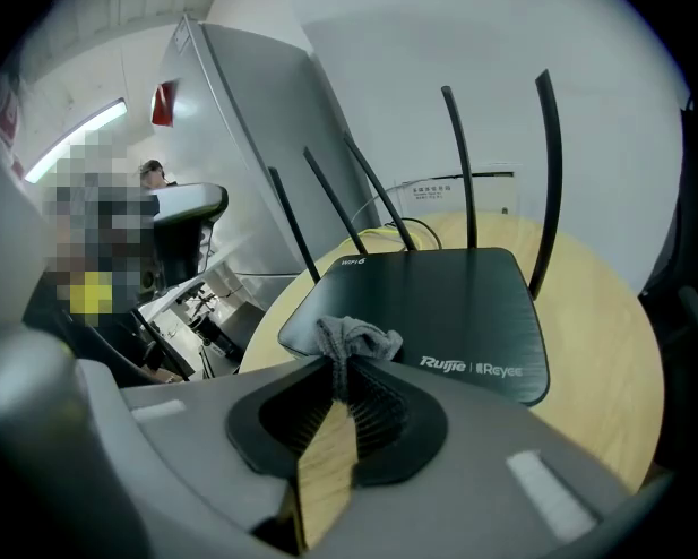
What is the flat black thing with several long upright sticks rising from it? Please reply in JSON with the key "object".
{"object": "Wi-Fi router"}
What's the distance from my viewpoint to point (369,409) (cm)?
Approximately 8.1 centimetres
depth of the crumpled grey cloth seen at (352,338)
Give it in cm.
Approximately 10.9 centimetres
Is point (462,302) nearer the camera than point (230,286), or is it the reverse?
Point (462,302)
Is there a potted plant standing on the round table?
No, there is no potted plant on the table.
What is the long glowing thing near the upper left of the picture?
It is a ceiling light.
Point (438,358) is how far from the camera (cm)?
Approximately 10.8 centimetres
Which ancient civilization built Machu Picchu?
The Inca
